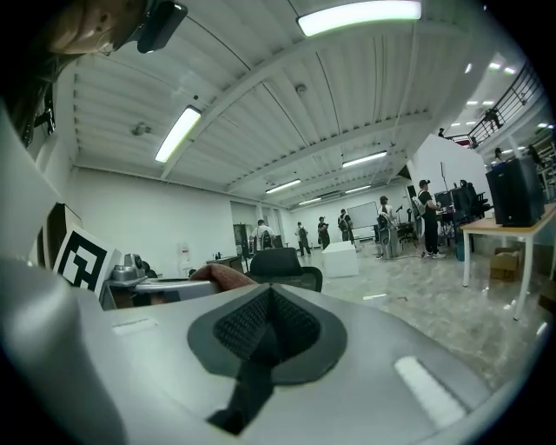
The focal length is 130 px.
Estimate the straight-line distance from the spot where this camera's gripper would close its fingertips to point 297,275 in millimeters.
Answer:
698

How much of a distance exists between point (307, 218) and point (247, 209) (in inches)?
104.27

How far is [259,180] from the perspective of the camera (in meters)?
4.153

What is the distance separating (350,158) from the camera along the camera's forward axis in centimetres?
342.2

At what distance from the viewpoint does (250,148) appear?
8.354 feet

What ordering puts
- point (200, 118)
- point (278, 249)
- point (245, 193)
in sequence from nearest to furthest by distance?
point (278, 249)
point (200, 118)
point (245, 193)

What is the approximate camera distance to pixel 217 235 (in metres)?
3.737

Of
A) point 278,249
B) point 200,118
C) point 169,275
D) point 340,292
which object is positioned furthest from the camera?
point 169,275

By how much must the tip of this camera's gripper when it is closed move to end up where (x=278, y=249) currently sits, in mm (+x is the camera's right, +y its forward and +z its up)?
(34, 743, -148)

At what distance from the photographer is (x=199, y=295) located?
11.8 centimetres

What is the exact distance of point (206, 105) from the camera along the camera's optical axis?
4.462 ft

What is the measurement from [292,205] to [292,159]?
106.05 inches

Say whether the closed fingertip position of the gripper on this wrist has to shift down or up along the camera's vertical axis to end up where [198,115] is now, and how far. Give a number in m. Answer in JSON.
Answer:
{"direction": "up", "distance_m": 1.248}

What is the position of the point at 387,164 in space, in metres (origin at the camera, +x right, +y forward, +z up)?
(4.087, 3.664, 1.969)

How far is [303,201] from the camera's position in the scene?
503.6 cm

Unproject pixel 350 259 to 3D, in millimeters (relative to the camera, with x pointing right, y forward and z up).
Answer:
(1665, 2576, -877)

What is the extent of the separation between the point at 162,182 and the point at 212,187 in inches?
55.67

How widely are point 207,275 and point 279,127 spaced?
2589 mm

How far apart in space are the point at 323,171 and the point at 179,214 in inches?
177.43

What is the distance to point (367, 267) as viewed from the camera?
270.5 cm

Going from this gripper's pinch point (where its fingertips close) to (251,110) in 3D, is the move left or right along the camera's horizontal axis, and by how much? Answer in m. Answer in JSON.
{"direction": "left", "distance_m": 0.336}

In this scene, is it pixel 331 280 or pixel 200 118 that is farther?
pixel 331 280

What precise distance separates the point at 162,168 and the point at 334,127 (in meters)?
3.862

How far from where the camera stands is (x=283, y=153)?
2.912 metres

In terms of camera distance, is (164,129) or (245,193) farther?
(245,193)

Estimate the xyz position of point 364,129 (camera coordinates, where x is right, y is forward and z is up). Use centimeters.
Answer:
(184.0, 206.2, 184.5)
